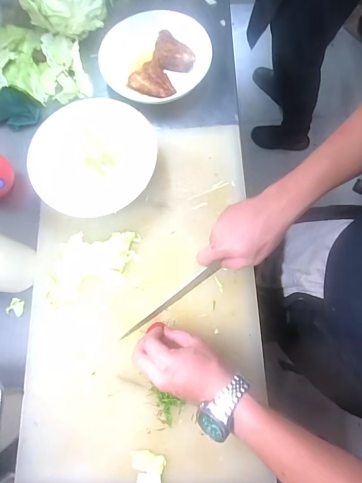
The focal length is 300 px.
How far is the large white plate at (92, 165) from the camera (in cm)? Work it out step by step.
Endpoints: (26, 156), (157, 156)
Physical size ≈ 21.2 cm
Size in the image = 157 − 26 = 131 px
Depth = focal length × physical size / size in the image = 300 × 21.2 / 131 = 48.5 cm
